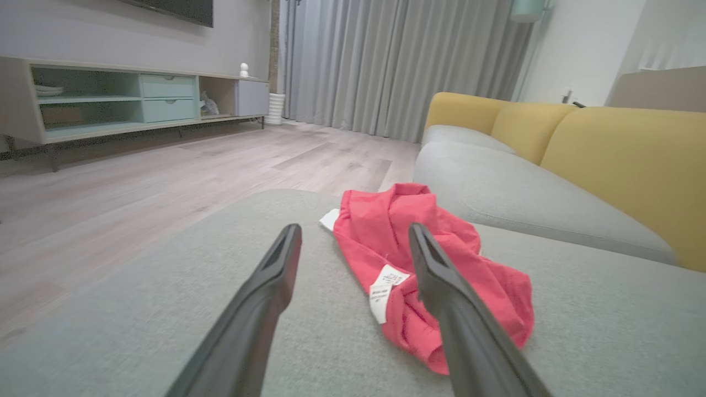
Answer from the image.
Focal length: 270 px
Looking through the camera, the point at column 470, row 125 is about 264.0 centimeters away.
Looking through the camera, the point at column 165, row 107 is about 171.3 centimeters away.
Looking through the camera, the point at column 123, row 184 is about 123.6 centimeters away.
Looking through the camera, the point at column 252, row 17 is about 278.6 centimeters away.
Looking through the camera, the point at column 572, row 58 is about 196.0 centimeters away.
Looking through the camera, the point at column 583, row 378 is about 20.4 centimeters away.
